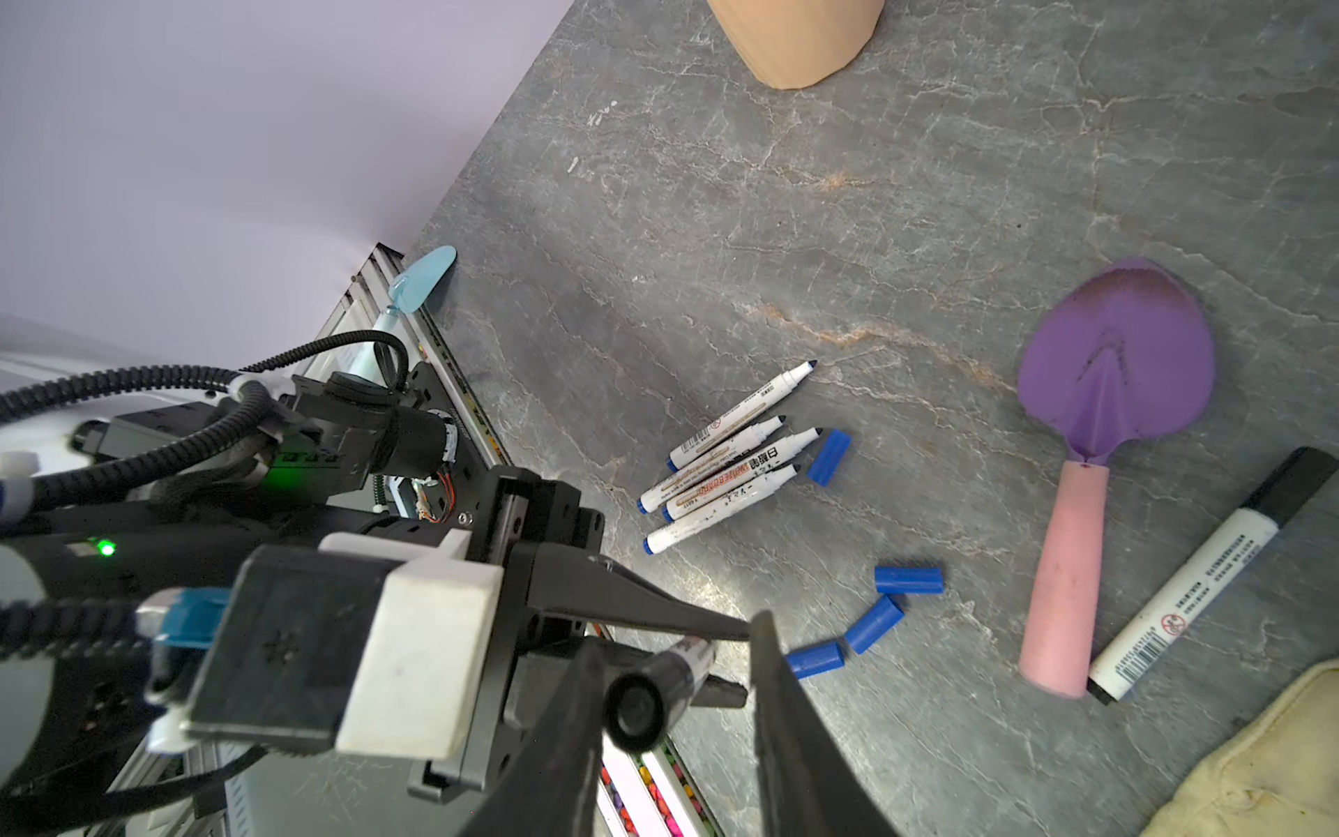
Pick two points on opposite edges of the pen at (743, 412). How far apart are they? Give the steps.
True size ≈ 12.5 cm
Edge pixels: (668, 466), (817, 360)
Size in the image = sqrt((817 - 668)^2 + (466 - 360)^2) = 183 px
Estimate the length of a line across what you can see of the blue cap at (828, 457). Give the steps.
True size ≈ 3.4 cm
Edge pixels: (815, 482), (842, 432)
Size in the image = sqrt((842 - 815)^2 + (482 - 432)^2) = 57 px
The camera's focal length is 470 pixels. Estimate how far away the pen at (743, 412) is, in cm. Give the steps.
Depth = focal length * true size / size in the image = 470 * 12.5 / 183 = 32.1 cm
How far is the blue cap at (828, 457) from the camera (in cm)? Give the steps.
Depth = focal length * true size / size in the image = 470 * 3.4 / 57 = 28.0 cm
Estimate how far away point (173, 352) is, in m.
0.571
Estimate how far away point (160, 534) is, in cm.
14.3
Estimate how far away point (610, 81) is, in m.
0.480
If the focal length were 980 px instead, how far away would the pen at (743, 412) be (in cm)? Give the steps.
Depth = focal length * true size / size in the image = 980 * 12.5 / 183 = 66.9 cm
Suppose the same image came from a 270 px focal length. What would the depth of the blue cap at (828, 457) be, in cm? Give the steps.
Depth = focal length * true size / size in the image = 270 * 3.4 / 57 = 16.1 cm
